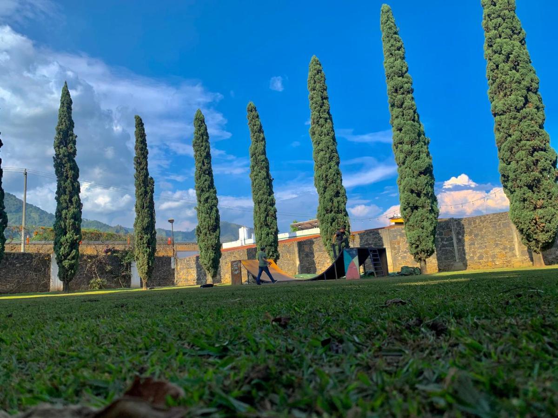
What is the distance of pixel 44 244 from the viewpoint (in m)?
27.8

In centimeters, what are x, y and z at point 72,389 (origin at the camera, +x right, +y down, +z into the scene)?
(-55, 48, 103)

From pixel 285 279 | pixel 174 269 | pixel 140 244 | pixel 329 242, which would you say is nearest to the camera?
pixel 285 279

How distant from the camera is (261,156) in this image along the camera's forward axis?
22.0 meters

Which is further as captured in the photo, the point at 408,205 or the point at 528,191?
the point at 408,205

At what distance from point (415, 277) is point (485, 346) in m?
9.53

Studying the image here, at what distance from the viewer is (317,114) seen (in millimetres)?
19375

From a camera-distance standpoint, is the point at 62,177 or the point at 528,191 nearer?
the point at 528,191

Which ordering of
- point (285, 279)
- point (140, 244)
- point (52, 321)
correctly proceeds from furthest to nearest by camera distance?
point (140, 244), point (285, 279), point (52, 321)

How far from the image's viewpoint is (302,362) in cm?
112

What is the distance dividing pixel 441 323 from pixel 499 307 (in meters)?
0.65

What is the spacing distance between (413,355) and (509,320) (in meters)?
0.68

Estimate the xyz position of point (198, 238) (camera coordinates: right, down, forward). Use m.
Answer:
(-4.62, 1.70, 22.20)

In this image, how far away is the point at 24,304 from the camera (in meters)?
6.11

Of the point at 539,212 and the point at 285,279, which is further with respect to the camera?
the point at 285,279

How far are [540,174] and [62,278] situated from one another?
19.8 meters

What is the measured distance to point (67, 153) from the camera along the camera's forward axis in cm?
1858

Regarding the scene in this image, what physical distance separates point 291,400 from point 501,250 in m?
16.2

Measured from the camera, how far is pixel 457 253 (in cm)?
1548

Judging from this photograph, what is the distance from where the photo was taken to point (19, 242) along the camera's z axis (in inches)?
1148

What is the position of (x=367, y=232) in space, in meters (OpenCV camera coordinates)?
(4.16, 1.11, 18.19)

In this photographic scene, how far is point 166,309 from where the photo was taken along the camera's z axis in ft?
10.8

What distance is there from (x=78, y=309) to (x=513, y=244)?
15.0 m
